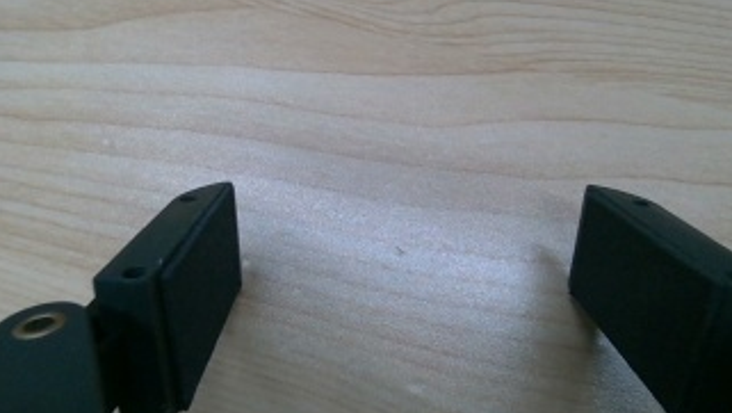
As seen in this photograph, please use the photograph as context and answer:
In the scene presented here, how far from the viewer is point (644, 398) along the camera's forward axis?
94 mm

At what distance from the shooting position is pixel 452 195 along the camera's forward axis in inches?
4.48

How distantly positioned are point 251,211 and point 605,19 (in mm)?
111

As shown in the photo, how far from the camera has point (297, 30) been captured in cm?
13.7

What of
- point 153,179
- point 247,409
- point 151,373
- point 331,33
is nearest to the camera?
point 151,373

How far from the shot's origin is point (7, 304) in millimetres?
101

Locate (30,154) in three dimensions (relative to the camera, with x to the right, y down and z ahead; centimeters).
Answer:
(-8.1, -1.3, 11.8)

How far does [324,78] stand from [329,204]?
3.7 cm

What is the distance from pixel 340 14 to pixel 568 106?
67 millimetres

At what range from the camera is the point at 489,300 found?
0.103 meters

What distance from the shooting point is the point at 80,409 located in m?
0.050

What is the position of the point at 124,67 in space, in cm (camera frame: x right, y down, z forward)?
(-6.4, -3.7, 13.1)

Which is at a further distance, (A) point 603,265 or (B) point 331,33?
(B) point 331,33

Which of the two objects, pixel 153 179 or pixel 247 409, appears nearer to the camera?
pixel 247 409

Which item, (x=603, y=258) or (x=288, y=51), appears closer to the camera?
(x=603, y=258)

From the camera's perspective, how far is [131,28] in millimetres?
137

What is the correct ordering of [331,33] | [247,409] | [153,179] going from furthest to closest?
[331,33] > [153,179] > [247,409]

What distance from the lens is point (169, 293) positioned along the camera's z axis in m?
0.065

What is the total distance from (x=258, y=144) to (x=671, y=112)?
10.4 cm

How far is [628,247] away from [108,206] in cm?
10.5

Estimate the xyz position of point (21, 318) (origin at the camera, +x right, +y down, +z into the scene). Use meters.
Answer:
(-0.044, 0.014, 0.063)

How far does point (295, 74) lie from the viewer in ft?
0.425
